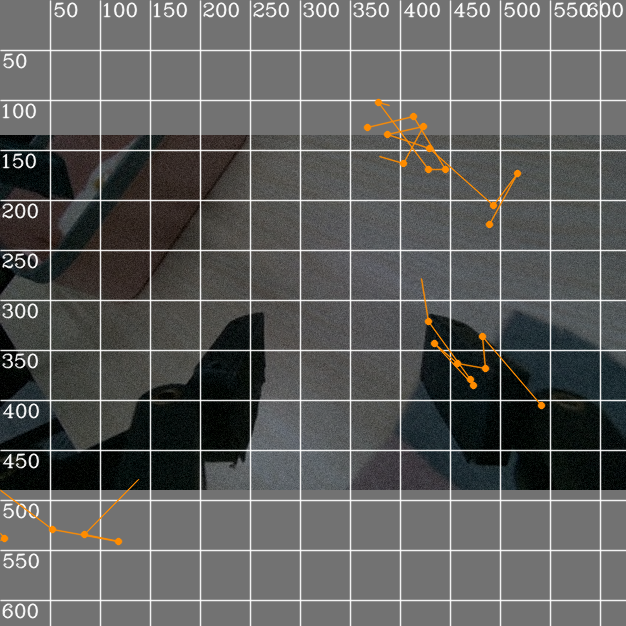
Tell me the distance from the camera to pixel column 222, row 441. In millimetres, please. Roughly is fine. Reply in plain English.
Its depth is about 70 mm.

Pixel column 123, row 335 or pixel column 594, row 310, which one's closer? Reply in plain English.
Pixel column 594, row 310, by the look of it.

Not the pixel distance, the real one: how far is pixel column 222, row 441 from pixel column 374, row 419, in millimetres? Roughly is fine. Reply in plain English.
Around 157 mm.

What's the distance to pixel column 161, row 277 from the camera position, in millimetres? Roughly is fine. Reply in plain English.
Looks like 337 mm.

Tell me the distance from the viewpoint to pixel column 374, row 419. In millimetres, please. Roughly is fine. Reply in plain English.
I'd say 209 mm.

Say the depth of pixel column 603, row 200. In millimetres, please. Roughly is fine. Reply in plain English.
200 mm, roughly.

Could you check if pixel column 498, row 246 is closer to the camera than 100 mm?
nope

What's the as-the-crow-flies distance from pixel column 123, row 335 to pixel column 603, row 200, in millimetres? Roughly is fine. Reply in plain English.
My estimate is 411 mm.

